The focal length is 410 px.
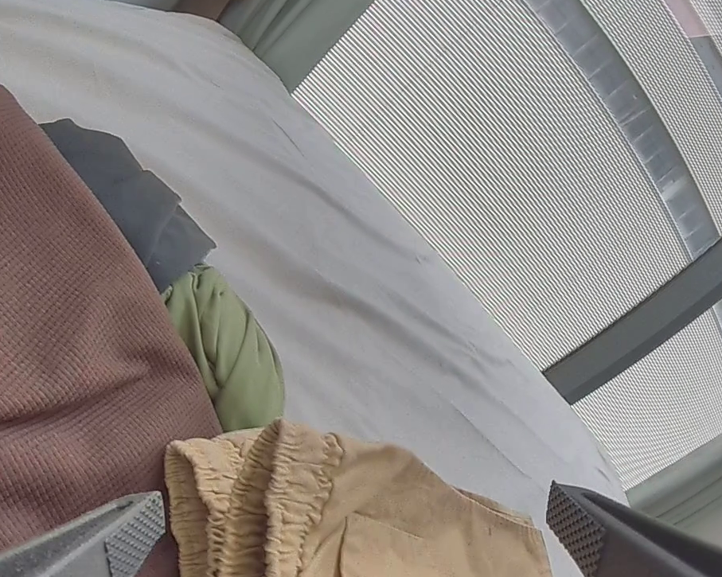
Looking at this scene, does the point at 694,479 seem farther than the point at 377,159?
Yes

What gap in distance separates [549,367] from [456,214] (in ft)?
2.357

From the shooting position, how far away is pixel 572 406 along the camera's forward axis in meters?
1.399

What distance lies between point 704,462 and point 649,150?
1.311m

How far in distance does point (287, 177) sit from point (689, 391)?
169.9cm

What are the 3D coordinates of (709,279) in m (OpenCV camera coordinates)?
(1.211, -0.031, 1.178)

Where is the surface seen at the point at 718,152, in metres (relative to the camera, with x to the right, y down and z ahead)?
(1.192, -0.451, 1.077)

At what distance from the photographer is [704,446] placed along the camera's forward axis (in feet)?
4.616

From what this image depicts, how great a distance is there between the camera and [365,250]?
0.649 metres

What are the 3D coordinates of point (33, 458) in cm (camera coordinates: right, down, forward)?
(-11.1, 5.8, 11.0)

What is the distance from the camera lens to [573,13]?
0.955 metres

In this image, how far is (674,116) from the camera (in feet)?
3.439

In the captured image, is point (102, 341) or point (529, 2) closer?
point (102, 341)

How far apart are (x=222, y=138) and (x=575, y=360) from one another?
1.424m

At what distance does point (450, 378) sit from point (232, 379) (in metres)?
0.424

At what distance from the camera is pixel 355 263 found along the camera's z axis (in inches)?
22.63

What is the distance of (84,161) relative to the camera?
0.198 meters

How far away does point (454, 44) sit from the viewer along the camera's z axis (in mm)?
1018

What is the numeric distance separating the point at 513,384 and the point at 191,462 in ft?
2.712

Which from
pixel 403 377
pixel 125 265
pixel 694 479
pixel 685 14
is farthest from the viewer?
pixel 694 479

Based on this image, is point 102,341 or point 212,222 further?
point 212,222

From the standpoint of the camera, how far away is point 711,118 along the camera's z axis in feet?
3.383

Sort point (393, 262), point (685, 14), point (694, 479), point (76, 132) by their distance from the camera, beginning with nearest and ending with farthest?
point (76, 132) < point (393, 262) < point (685, 14) < point (694, 479)
